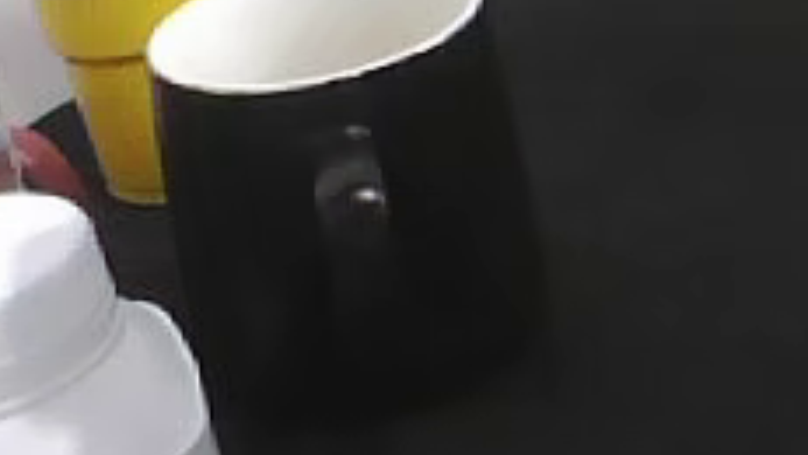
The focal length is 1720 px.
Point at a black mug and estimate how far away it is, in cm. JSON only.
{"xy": [351, 215], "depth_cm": 35.2}
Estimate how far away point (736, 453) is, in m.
0.35
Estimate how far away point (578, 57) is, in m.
0.55
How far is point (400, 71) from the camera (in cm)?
36.1
